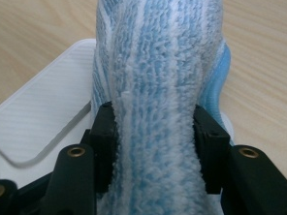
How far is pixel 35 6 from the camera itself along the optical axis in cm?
19.8

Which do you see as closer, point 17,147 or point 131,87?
point 131,87

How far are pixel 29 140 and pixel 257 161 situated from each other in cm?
11.0

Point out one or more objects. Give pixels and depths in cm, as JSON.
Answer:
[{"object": "cloth", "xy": [157, 85], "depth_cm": 7.5}]

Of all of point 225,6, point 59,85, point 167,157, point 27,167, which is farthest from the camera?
point 225,6

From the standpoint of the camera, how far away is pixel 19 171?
0.350 ft

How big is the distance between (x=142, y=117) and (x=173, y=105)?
1.1cm

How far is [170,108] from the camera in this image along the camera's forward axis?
74mm

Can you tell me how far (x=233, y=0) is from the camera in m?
0.213

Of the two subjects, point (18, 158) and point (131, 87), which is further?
point (18, 158)

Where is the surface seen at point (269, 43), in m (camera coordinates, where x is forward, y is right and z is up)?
(0.183, 0.106, 0.055)

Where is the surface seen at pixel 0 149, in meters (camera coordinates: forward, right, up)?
(0.111, -0.079, -0.023)

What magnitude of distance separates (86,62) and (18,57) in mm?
66

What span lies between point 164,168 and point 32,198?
4.1cm

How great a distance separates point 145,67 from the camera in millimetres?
77

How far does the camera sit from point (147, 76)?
76 mm

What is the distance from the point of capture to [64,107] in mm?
126

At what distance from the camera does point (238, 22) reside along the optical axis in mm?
196
